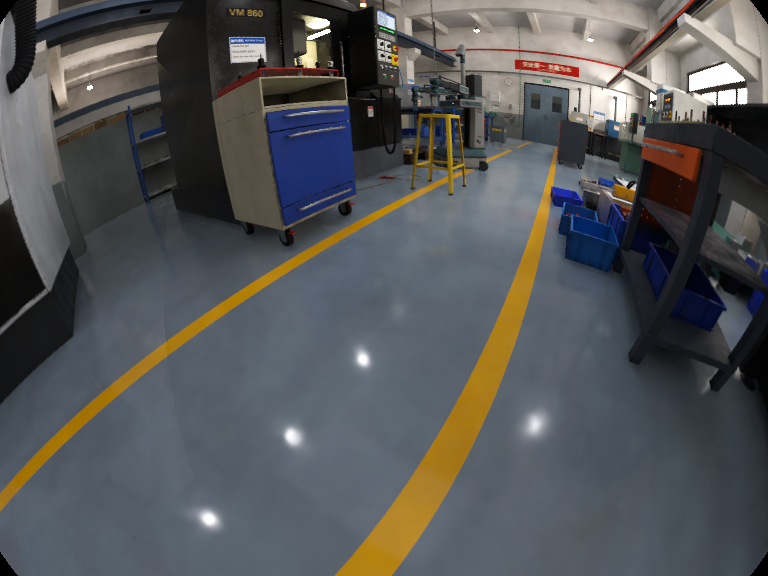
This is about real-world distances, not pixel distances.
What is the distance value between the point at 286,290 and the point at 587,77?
11.420m

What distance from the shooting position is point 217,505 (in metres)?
0.420

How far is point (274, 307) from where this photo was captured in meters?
1.026

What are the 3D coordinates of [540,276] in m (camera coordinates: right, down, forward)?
(0.692, -0.051, 1.110)

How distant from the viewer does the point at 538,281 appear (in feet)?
3.543

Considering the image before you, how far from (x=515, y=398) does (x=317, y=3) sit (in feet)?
9.685

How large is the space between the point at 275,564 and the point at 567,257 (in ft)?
5.320

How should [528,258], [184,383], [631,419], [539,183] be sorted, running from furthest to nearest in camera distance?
1. [539,183]
2. [528,258]
3. [184,383]
4. [631,419]

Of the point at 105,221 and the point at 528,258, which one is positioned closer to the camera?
the point at 528,258

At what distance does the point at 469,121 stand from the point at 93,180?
20.368ft

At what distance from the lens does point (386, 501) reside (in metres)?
0.463

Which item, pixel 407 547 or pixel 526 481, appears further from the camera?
pixel 526 481

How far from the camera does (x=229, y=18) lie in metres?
1.043

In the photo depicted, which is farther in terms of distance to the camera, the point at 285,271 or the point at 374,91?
the point at 374,91

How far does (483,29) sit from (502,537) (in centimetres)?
1251.6

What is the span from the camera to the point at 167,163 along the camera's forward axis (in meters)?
4.051

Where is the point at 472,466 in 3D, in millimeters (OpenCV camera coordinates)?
(195, 394, 512)

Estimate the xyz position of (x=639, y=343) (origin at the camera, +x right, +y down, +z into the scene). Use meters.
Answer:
(0.824, 0.179, 0.628)

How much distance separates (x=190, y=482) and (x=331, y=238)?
1.314 m

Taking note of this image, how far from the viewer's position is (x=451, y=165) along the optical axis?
2.009 meters

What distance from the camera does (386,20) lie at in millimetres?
1684

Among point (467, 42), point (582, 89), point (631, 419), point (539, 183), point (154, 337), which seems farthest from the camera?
point (467, 42)

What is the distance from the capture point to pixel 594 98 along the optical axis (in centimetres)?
617.8
